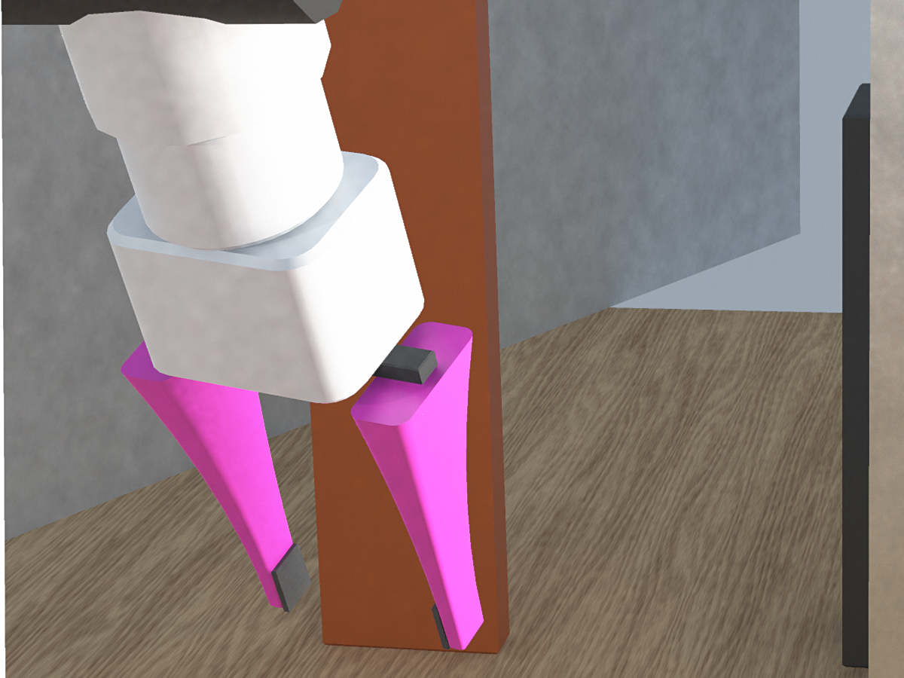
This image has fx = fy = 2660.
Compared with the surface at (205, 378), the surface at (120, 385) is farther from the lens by 312 cm.
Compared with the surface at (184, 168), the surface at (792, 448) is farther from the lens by 330 cm.
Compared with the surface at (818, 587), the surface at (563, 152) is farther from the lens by 125 cm.
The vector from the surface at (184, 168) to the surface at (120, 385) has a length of 320 cm.
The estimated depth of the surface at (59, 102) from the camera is 372 cm.
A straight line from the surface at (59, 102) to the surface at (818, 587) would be 124 cm long.
